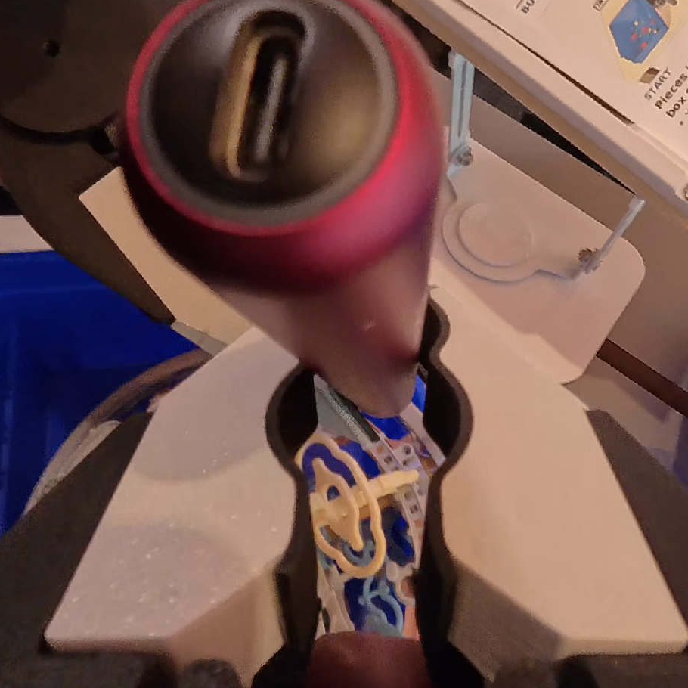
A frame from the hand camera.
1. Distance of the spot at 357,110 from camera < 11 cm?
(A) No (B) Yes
(B) Yes
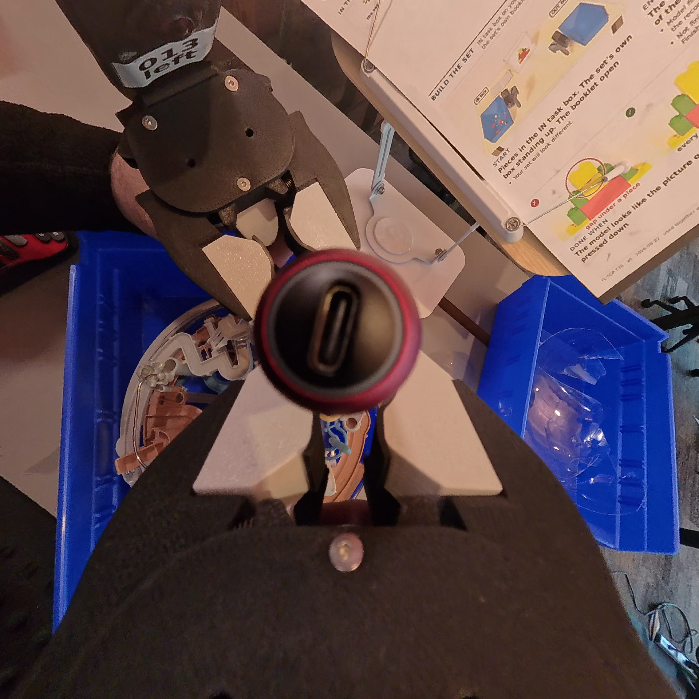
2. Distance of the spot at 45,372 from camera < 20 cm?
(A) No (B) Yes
(A) No
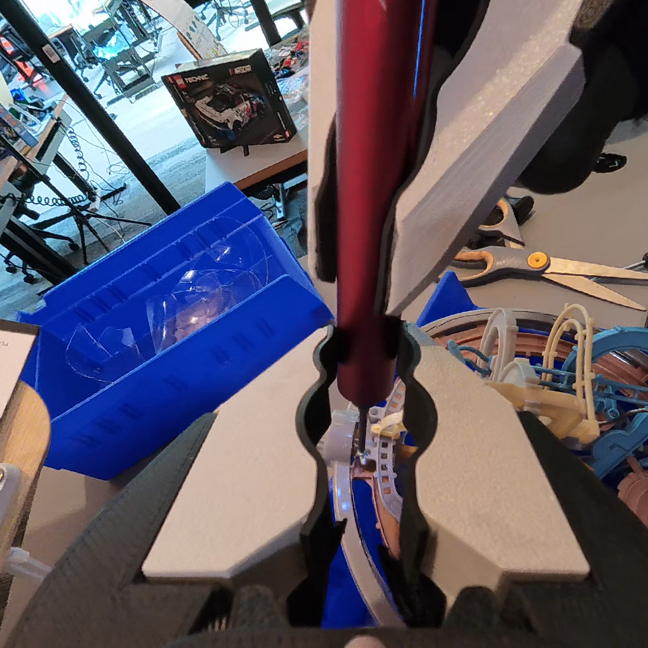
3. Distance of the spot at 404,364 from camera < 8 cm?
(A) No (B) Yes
(A) No
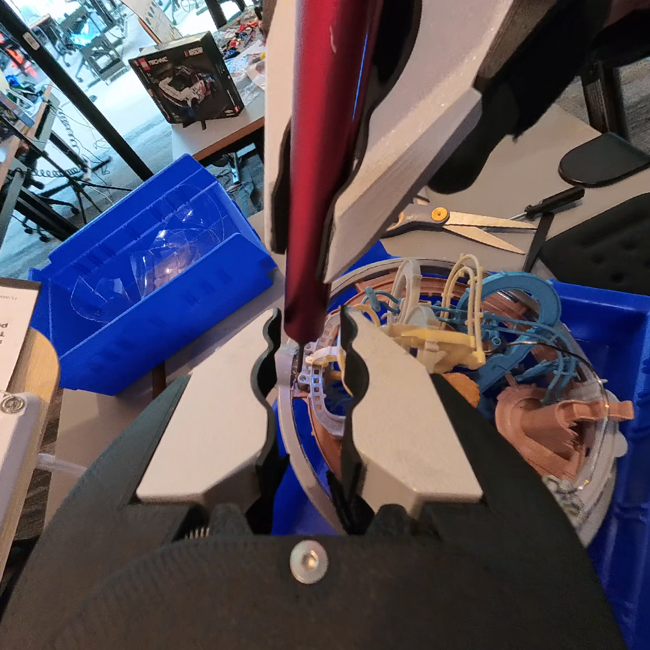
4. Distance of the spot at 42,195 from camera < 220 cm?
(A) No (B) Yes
(A) No
